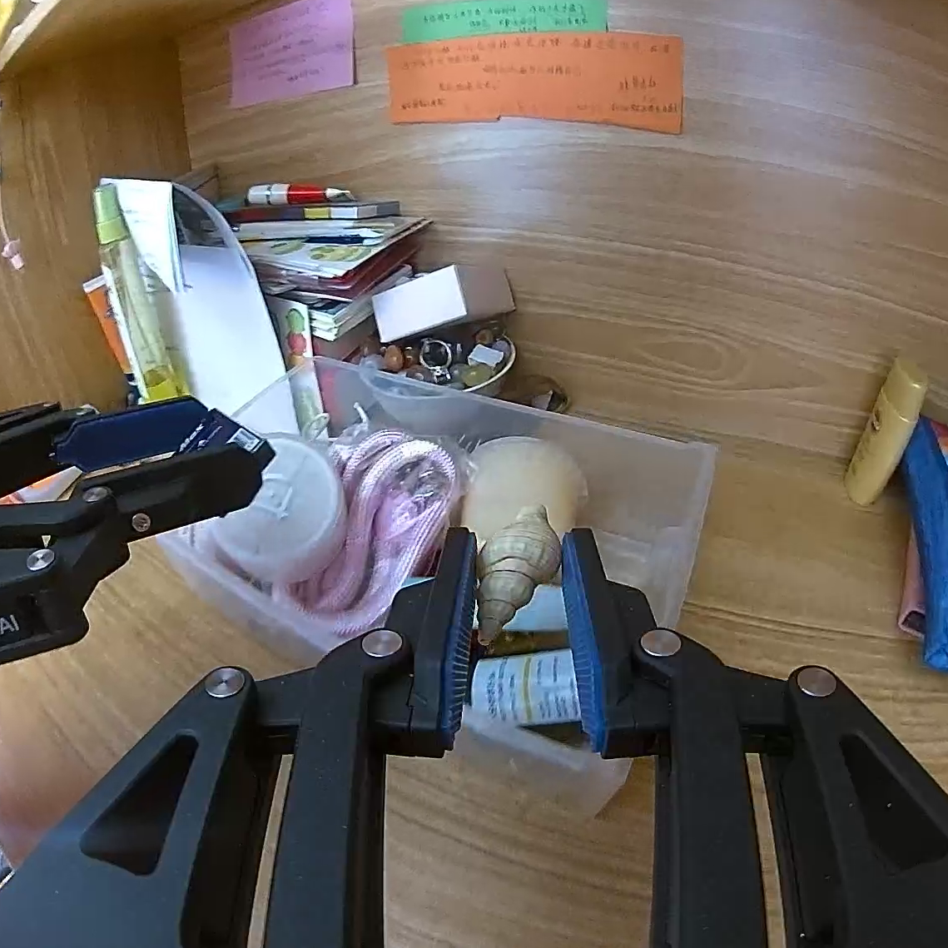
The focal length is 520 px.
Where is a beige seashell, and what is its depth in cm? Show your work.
Pixel: (519, 558)
Edges: (483, 546), (533, 594)
Apparent size = √((533 - 483)² + (594 - 546)²) = 69 px
Physical size ≈ 1.6 cm
Depth = focal length × physical size / apparent size = 520 × 1.6 / 69 = 12.1 cm
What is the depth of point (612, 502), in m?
0.276
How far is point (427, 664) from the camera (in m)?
0.075
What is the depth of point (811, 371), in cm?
31.5
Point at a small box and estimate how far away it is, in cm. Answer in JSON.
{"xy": [459, 292], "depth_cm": 30.9}
